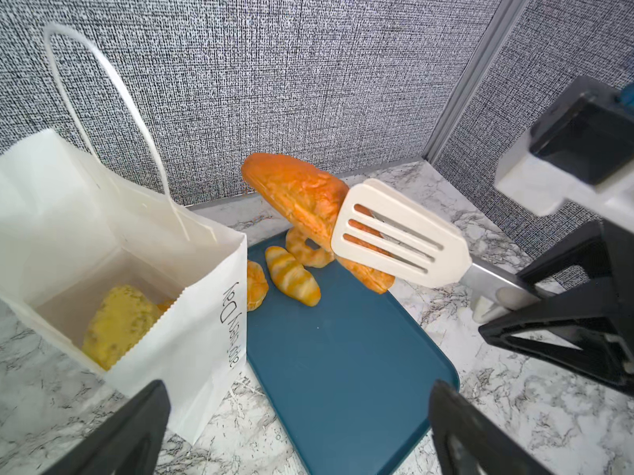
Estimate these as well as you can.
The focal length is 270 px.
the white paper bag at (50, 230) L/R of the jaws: left
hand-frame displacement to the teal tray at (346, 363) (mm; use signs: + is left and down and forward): [-81, 251, 226]
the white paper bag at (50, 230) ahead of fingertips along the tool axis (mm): 183
